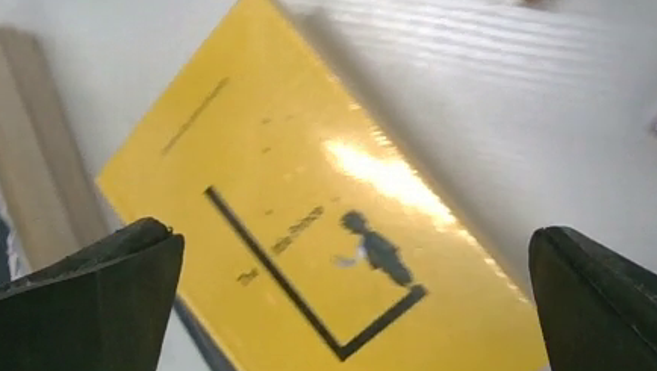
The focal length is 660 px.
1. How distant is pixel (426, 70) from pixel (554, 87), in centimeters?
I get 6.3 cm.
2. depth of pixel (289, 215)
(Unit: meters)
The depth is 0.317 m.
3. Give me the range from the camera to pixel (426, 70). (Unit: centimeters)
That's 32.5 cm.
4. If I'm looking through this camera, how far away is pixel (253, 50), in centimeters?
About 30.8 cm.
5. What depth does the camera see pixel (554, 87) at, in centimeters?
Maybe 30.6 cm.
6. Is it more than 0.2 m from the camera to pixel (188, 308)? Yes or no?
yes
